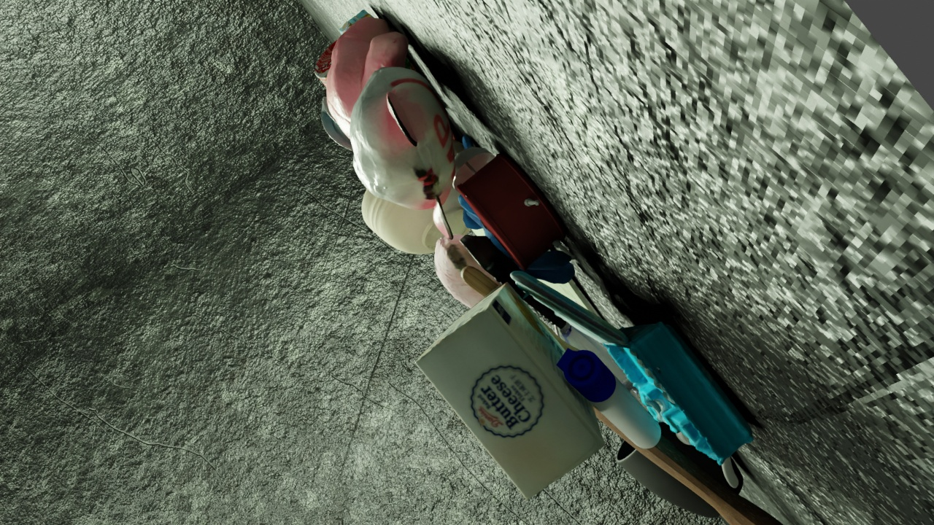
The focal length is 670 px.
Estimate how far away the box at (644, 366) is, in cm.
52.7
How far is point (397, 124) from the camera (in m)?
0.532
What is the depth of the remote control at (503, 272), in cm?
62.9
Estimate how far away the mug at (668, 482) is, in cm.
63.9
